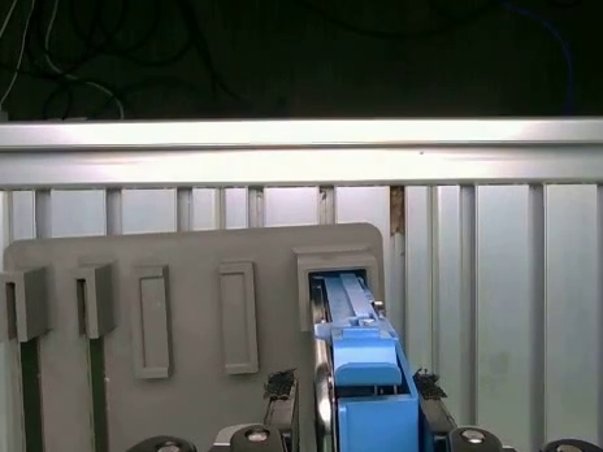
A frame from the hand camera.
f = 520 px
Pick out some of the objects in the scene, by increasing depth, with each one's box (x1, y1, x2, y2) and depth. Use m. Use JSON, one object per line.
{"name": "gray plastic holder", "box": [74, 265, 116, 339], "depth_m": 0.257}
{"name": "gray plastic holder", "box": [129, 265, 173, 379], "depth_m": 0.272}
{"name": "gray plastic holder", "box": [218, 261, 259, 374], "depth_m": 0.273}
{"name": "black cable", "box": [90, 75, 204, 119], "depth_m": 1.113}

